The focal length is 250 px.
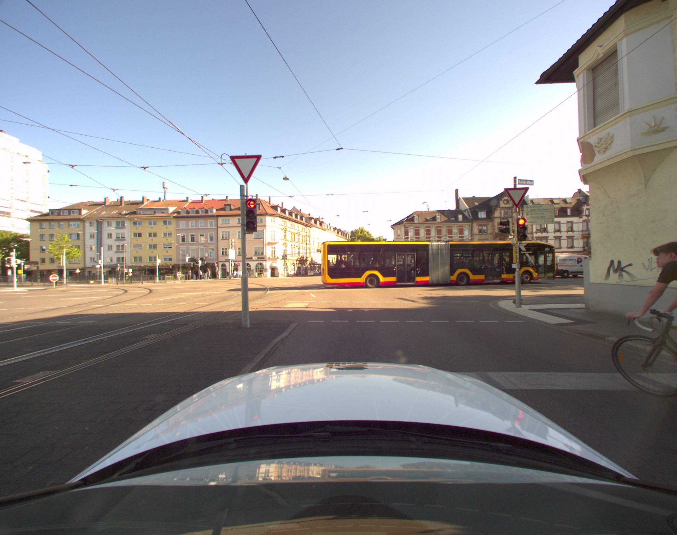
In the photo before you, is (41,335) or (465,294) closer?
(41,335)

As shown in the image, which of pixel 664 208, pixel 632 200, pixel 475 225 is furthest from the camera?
pixel 475 225

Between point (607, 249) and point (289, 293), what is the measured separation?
42.5ft

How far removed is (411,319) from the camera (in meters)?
7.22

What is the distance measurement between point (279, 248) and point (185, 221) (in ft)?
73.6

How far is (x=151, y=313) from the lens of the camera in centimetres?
847

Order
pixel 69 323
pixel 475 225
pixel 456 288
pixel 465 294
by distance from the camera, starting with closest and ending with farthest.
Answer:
pixel 69 323, pixel 465 294, pixel 456 288, pixel 475 225

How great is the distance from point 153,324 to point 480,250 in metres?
19.2

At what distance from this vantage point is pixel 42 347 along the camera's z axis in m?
4.90

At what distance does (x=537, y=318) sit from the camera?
23.5 ft

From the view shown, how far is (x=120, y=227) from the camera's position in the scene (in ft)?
192

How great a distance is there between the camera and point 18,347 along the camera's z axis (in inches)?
187

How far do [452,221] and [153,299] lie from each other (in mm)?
57231

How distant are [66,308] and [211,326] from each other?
8848 mm

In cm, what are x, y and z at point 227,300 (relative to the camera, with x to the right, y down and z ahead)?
(-546, 158, 1194)

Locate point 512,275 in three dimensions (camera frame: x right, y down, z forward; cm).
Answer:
(1240, 71, 1854)

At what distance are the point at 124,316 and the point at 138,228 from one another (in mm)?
65268

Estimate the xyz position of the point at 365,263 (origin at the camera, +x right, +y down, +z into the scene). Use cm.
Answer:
(156, -20, 1797)

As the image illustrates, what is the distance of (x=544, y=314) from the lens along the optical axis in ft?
24.8

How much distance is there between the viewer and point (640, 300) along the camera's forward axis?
113 inches

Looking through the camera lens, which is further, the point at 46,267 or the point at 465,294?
the point at 46,267

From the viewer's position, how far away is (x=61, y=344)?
5.06 metres

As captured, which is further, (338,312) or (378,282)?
(378,282)
